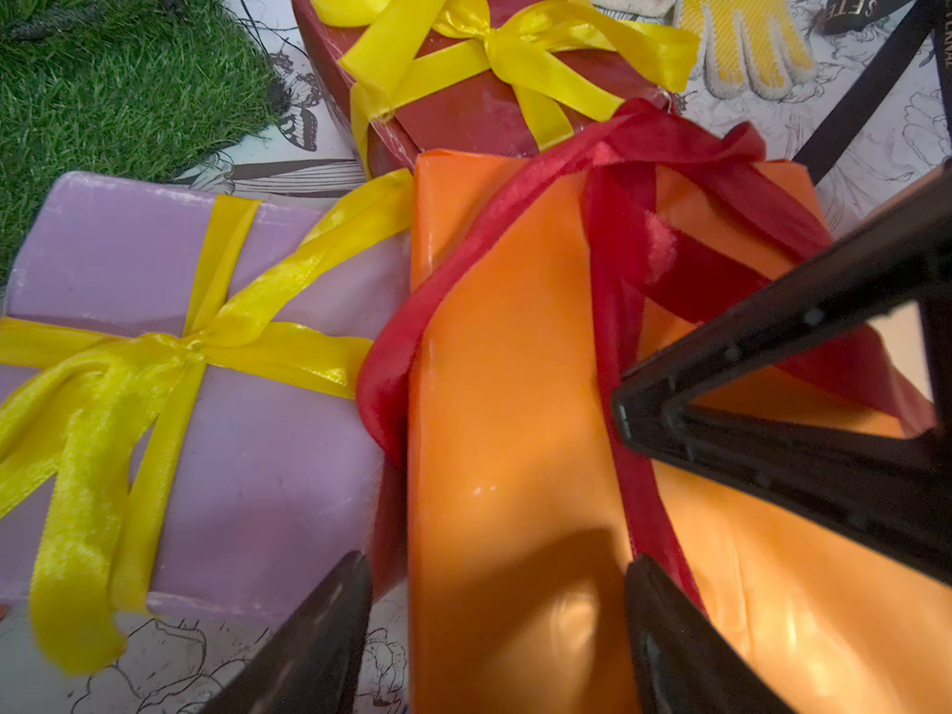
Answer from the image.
Which object is more distant from the gripper's fingertips, the glove near (754, 46) or the orange box near (854, 633)?
1) the orange box
2) the glove
2

In the camera image, which side of the hand is the lilac box near (271, 509) on: right or left?
1) right
2) left
2

Which way sideways should the shiny yellow ribbon near (112, 385) move so that it sits halfway across the photo horizontally?
1) right
2) left
1

